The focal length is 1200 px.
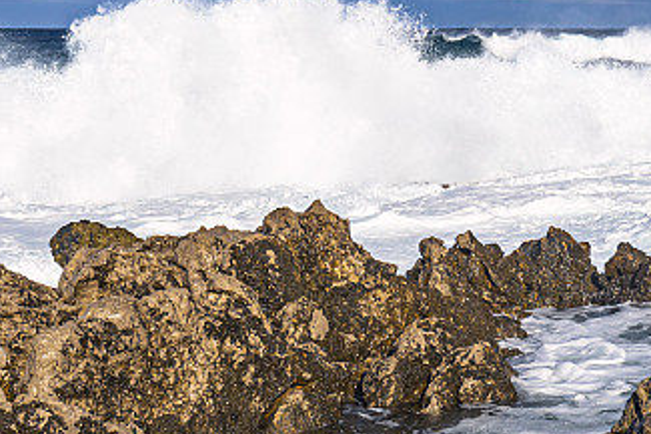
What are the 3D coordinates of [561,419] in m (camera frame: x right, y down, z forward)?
(2.02, 1.73, 10.02)

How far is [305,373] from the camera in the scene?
412 inches

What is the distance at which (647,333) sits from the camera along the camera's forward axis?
12.9 meters

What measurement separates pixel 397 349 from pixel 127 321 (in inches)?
108

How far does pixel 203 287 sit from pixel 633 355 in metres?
4.57

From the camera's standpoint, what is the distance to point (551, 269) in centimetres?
1472

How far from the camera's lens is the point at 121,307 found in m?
9.45

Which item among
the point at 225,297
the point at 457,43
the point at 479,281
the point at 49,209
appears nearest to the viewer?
the point at 225,297

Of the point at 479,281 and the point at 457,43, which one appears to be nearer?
the point at 479,281

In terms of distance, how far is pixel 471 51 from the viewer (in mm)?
62934

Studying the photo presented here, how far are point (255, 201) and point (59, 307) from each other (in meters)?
13.0

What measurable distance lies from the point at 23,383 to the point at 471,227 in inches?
457

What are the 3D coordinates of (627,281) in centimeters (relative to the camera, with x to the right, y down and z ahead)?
(374, 78, 1448)

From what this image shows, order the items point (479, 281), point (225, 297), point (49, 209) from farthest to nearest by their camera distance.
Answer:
point (49, 209), point (479, 281), point (225, 297)

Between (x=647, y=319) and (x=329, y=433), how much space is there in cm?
519

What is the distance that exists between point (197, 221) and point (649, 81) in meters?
19.3

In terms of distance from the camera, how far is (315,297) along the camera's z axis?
38.6 ft

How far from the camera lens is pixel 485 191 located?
74.7 ft

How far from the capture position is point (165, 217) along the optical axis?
2117 centimetres

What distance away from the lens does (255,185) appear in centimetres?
2648

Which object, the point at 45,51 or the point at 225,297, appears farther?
the point at 45,51

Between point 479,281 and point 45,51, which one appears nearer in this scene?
point 479,281

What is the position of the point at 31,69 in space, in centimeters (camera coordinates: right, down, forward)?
(-792, -398, 3464)
